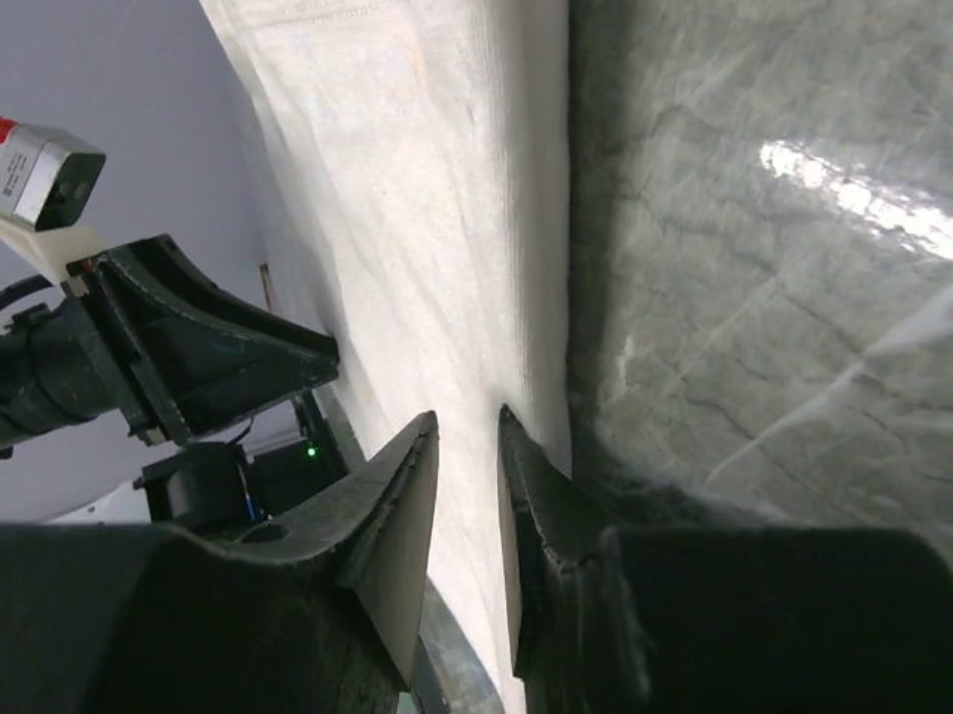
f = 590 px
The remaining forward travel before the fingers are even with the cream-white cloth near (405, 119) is 0.060 m.
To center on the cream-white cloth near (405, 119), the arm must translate left.
